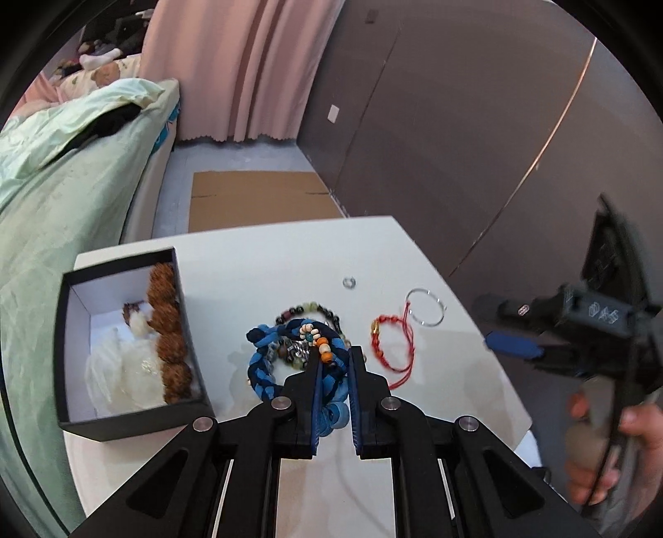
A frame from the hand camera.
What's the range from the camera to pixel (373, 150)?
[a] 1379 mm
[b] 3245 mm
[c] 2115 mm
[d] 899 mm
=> d
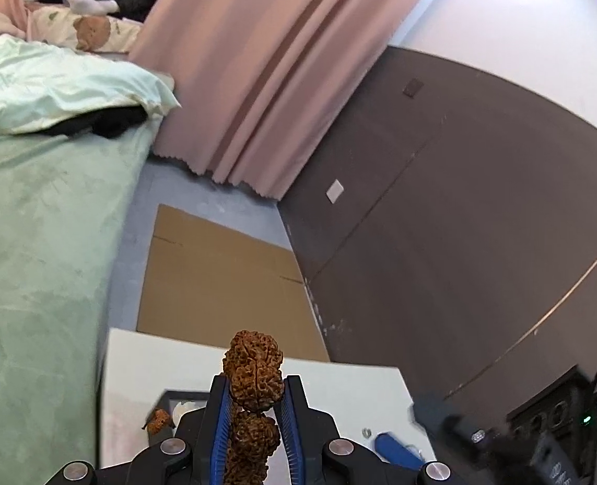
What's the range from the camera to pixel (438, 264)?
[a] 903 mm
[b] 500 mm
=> a
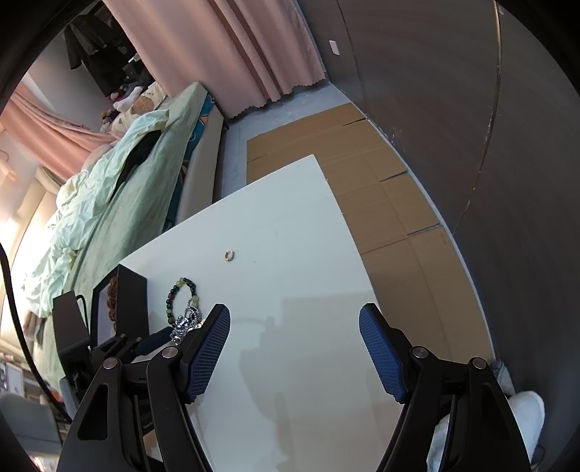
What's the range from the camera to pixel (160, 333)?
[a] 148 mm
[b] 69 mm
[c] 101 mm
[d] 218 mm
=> d
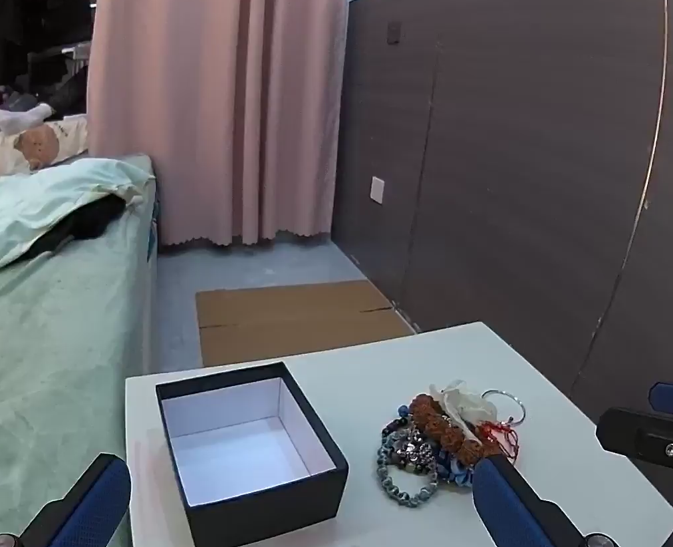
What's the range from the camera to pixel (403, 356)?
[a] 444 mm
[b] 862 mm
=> a
